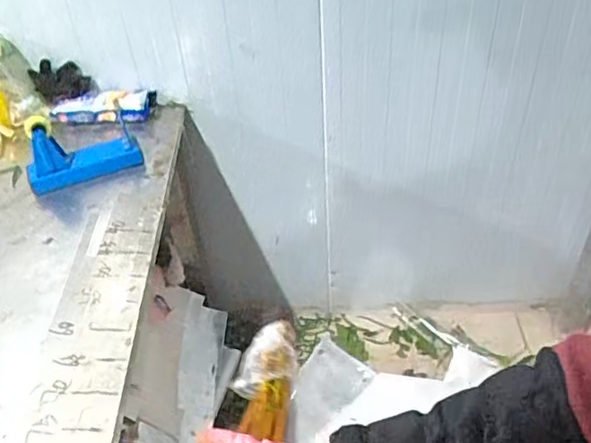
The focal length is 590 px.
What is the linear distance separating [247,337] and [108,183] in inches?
32.83

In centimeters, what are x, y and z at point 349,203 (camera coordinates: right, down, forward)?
(13.5, -4.6, 148.8)

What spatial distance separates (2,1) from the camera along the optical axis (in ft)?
3.61

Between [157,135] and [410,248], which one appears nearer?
[157,135]

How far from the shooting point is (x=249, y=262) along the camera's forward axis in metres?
1.59

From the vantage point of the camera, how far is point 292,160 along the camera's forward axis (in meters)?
1.30

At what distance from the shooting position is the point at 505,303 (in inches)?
71.83

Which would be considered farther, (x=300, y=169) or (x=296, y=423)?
(x=296, y=423)

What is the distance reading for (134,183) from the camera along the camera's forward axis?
1.03 meters

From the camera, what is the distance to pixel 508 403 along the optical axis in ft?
1.39

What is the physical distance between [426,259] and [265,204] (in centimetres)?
53.4

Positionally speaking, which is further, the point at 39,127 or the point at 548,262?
the point at 548,262

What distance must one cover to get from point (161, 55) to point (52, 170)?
0.32 meters

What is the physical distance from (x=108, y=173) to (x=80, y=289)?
24.4 centimetres

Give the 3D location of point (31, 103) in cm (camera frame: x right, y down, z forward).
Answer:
(-52.5, -23.5, 116.2)

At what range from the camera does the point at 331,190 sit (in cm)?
143.4

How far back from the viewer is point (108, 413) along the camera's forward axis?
73.2 cm

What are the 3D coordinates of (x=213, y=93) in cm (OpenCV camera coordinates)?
(-16.6, -25.9, 119.2)

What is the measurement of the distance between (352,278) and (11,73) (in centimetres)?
102.1

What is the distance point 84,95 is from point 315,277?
0.80 metres

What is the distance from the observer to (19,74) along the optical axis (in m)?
1.15

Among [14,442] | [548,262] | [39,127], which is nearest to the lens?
[14,442]

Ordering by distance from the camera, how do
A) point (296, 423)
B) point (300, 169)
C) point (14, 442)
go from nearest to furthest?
point (14, 442)
point (300, 169)
point (296, 423)
